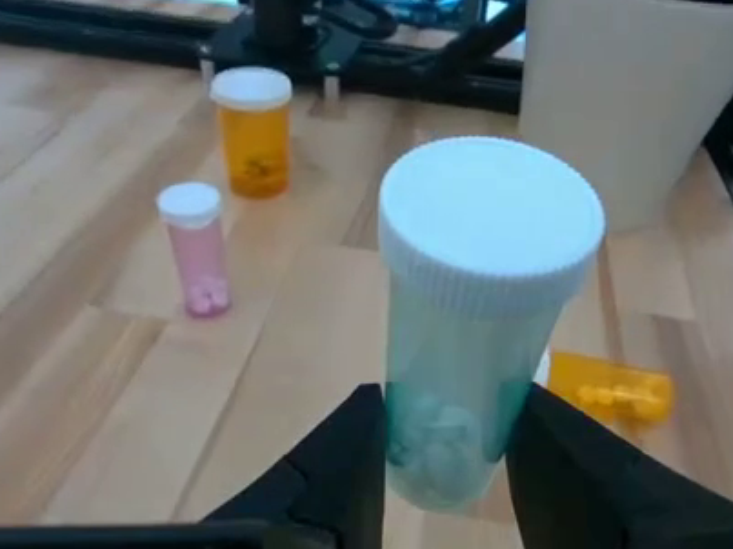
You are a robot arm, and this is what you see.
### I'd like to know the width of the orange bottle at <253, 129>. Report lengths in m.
About 0.039m across.

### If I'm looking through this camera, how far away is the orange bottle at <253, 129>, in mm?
Maybe 340mm.

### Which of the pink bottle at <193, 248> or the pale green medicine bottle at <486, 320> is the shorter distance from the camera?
Going with the pale green medicine bottle.

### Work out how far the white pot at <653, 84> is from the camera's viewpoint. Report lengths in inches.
It's roughly 11.7in from the lens.

